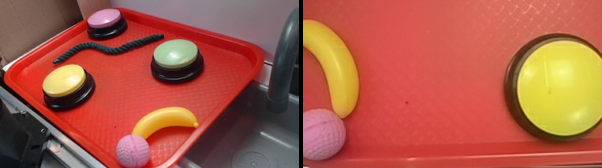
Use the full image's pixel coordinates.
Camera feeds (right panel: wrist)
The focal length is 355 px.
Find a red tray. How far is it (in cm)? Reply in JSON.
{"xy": [490, 138], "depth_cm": 29.4}
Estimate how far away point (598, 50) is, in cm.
27.9
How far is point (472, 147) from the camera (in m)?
0.292
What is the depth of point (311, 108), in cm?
29.7
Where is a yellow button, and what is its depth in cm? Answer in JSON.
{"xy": [561, 88], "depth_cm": 26.2}
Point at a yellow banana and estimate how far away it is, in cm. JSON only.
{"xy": [330, 63], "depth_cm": 28.4}
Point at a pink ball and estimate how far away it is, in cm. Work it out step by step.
Location: (319, 134)
Edges: (317, 109), (317, 160)
Span in pixels = 160 - 109 = 51 px
Real span ~ 4.1 cm
Depth = focal length * real span / span in pixels = 355 * 4.1 / 51 = 28.5 cm
